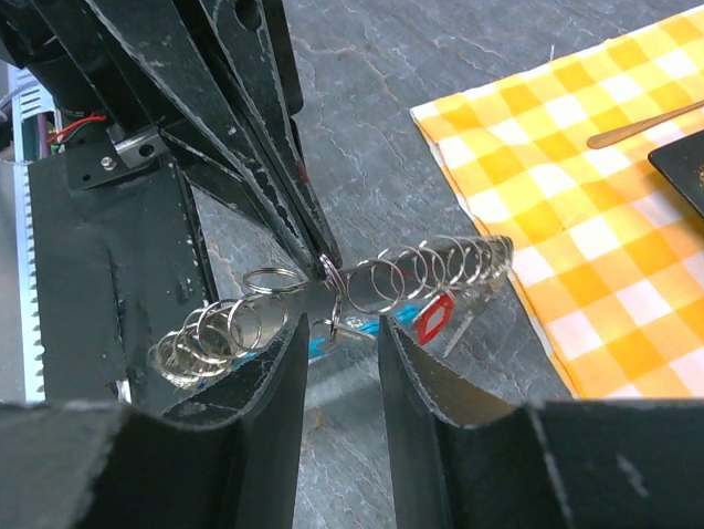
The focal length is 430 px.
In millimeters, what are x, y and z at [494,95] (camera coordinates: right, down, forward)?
(114, -134, 344)

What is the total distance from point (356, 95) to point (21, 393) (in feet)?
1.073

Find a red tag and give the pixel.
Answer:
(432, 318)

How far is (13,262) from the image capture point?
319 millimetres

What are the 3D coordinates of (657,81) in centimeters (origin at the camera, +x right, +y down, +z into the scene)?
(24.3, -14.6, 34.3)

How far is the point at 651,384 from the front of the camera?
24.9 centimetres

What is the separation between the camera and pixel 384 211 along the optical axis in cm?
31.6

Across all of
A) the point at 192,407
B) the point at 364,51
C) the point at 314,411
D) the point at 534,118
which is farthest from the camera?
the point at 364,51

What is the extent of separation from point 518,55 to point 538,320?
23.8cm

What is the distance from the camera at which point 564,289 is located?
27.7 cm

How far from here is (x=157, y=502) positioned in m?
0.039

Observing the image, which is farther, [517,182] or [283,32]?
[517,182]

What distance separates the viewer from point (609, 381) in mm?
251

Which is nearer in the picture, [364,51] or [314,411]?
[314,411]

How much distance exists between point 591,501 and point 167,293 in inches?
12.08

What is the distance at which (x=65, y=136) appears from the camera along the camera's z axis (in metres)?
0.353

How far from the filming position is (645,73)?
0.346 m

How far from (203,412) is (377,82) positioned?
1.150 feet
